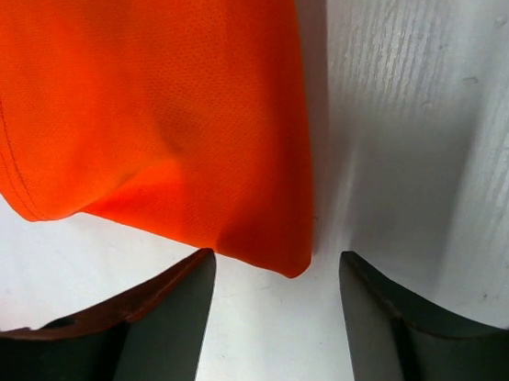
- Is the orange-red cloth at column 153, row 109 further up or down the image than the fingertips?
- In the image, the orange-red cloth at column 153, row 109 appears further up.
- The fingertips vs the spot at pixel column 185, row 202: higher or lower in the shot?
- In the shot, the fingertips appear lower than the spot at pixel column 185, row 202.
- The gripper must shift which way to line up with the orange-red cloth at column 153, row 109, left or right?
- My answer: left.
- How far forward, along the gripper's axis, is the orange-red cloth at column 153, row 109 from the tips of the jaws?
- About 35 millimeters, forward only.
